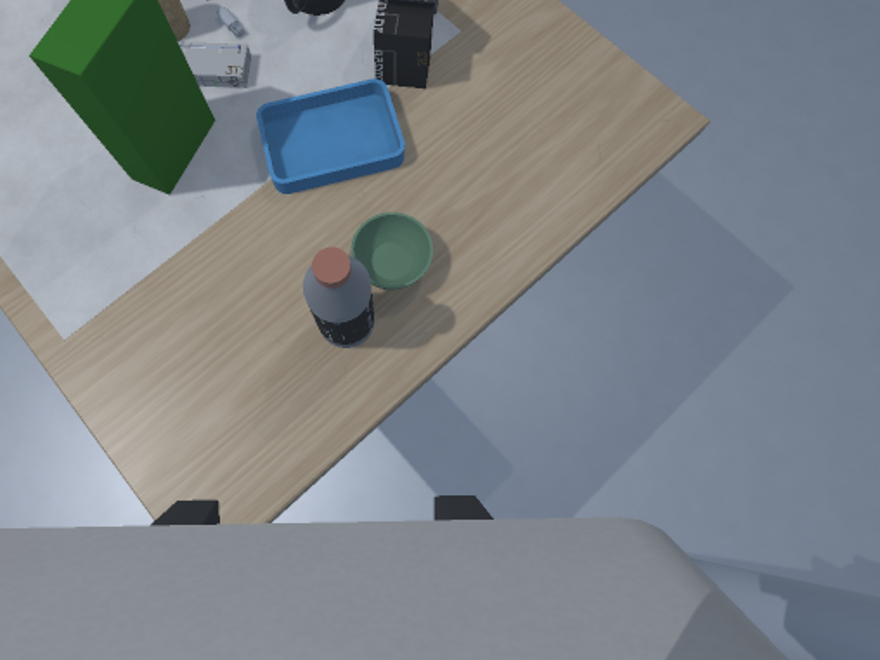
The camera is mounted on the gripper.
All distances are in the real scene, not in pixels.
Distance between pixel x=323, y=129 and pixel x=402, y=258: 18.2 cm
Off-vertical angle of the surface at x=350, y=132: 90 degrees
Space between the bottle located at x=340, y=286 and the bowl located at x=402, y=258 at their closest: 0.9 cm
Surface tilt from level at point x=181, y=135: 90 degrees
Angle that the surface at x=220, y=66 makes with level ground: 2 degrees
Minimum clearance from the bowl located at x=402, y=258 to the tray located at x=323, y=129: 6.6 cm
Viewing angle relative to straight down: 16 degrees
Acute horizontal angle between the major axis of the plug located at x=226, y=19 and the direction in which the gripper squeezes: 54 degrees
